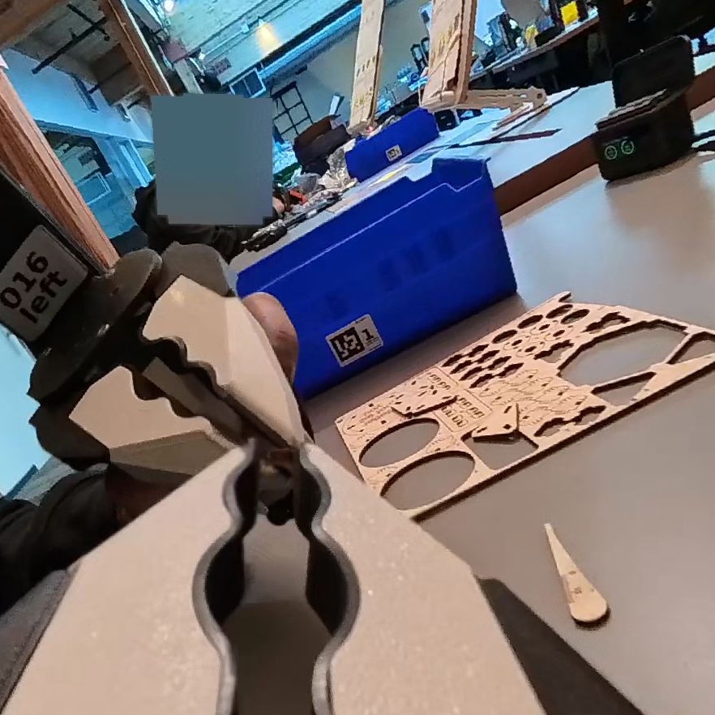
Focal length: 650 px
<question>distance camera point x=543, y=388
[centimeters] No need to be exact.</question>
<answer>39 cm</answer>
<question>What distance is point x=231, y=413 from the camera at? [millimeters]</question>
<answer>169 mm</answer>
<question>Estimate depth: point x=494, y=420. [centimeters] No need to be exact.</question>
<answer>38 cm</answer>
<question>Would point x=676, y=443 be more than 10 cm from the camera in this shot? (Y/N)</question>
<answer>Y</answer>
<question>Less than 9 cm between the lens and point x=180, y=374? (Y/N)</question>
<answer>N</answer>
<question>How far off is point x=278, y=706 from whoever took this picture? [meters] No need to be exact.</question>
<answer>0.24 m</answer>
